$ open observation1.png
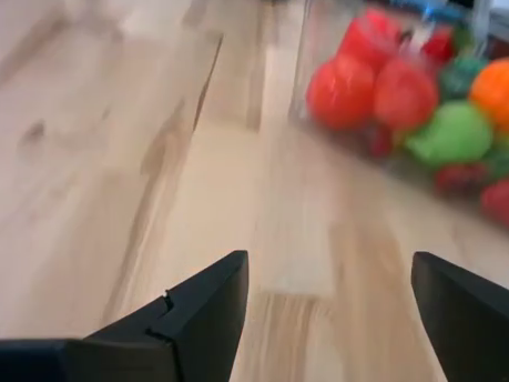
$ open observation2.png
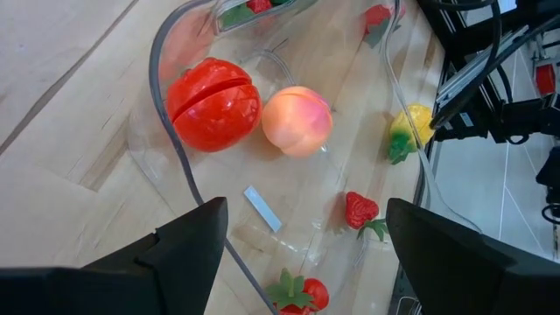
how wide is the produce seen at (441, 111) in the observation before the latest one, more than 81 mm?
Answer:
no
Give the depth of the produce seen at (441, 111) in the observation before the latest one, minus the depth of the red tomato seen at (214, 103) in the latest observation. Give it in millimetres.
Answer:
100 mm
